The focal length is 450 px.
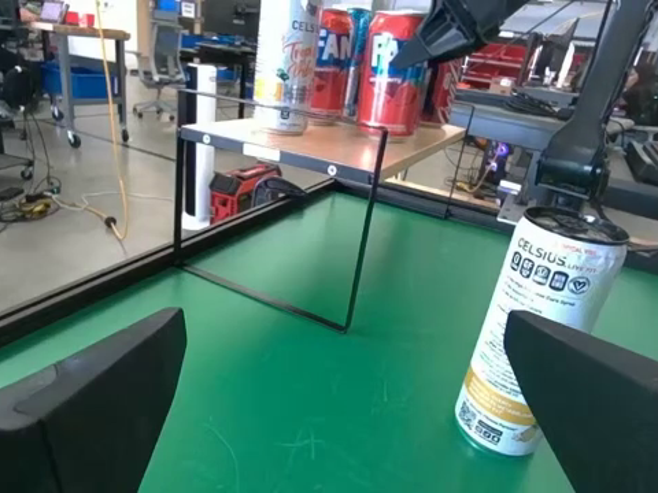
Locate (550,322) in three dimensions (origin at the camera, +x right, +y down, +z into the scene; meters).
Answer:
(0.049, 0.017, 0.100)

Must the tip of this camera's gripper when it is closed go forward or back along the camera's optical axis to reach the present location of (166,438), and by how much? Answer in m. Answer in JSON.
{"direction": "forward", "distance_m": 0.156}

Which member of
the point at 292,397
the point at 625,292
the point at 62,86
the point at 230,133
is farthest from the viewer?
the point at 62,86

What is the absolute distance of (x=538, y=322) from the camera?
9.9 centimetres

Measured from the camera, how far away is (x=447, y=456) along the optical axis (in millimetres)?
284

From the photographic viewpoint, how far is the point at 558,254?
0.23m

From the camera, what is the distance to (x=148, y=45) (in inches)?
169.48

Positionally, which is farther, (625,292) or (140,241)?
(140,241)

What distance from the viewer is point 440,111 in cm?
63.7

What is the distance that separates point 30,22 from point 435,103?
3.53 m

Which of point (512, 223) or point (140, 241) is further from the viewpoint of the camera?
point (140, 241)

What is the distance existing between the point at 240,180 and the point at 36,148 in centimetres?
238.9

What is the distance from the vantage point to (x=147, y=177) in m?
3.38

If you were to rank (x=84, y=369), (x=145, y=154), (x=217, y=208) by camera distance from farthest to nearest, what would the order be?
(x=145, y=154), (x=217, y=208), (x=84, y=369)

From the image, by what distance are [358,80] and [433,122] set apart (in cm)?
16.8

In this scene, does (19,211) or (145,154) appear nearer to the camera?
(19,211)

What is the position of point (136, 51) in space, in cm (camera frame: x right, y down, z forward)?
(-192.2, -194.7, 432.2)

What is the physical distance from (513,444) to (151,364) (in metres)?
0.27

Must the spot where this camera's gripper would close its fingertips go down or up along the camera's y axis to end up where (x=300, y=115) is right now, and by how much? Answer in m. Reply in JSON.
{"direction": "up", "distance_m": 0.145}

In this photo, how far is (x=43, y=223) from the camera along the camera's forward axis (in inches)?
96.42

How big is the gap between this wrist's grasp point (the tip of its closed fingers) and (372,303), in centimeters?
34.7

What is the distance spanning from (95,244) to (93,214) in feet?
1.45

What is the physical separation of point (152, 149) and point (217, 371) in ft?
13.41

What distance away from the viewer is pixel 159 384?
89mm

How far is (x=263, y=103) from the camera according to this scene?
1.360 feet

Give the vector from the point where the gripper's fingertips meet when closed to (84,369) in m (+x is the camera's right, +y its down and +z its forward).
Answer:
(-0.044, 0.000, -0.040)

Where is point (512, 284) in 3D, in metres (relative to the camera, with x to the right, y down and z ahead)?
(0.104, 0.022, 0.257)
